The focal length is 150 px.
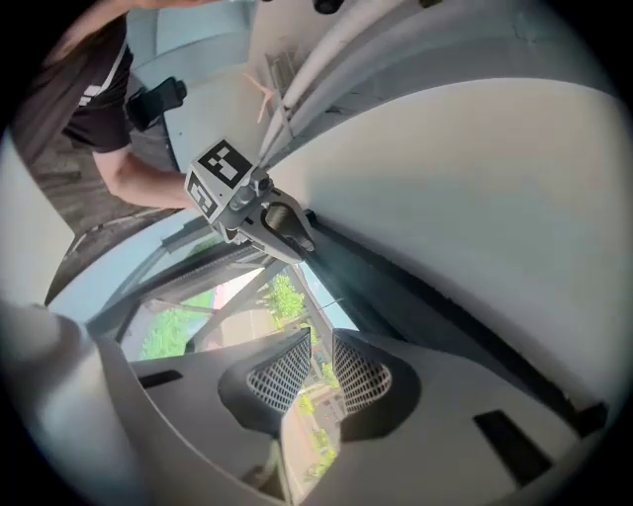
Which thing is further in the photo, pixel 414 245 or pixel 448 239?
pixel 414 245

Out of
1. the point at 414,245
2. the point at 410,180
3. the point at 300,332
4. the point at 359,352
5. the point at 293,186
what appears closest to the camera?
the point at 359,352

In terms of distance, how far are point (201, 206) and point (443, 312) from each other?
0.336m

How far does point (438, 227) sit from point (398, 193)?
7.8 cm

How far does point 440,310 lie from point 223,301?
2.360 feet

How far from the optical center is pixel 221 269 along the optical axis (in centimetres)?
48.8

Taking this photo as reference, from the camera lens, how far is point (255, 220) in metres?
0.185

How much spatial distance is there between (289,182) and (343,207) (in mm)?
444

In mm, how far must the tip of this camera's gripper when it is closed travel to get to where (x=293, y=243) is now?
123

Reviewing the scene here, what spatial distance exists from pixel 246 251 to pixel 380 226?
44.2 centimetres

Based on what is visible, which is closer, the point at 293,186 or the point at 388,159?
the point at 388,159

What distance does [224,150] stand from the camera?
0.138 m

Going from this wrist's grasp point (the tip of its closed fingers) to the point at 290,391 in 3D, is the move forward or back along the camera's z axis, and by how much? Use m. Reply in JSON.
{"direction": "back", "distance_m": 0.032}

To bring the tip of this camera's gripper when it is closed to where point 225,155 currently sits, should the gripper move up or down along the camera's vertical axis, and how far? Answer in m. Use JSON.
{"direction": "up", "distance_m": 0.170}

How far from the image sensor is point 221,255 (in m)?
0.471

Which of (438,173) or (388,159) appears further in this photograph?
(388,159)

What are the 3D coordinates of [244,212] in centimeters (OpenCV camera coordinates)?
(-9.5, -5.5, 17.7)

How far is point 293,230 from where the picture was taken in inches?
8.78

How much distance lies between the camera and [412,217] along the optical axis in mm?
196

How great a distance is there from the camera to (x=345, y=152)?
253mm

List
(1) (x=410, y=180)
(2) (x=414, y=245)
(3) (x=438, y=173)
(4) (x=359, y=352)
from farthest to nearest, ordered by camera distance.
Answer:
(2) (x=414, y=245)
(1) (x=410, y=180)
(3) (x=438, y=173)
(4) (x=359, y=352)

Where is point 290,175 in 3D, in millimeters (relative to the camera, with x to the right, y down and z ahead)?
(-126, -359, 617)

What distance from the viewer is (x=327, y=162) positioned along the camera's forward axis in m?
0.320

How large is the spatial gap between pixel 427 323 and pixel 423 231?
4.96 inches

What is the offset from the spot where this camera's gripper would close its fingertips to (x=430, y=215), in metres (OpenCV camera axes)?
(0.156, -0.106, 0.062)

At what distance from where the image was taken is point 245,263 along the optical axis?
20.86 inches

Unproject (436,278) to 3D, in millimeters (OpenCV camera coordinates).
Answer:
(182, 35, 195)
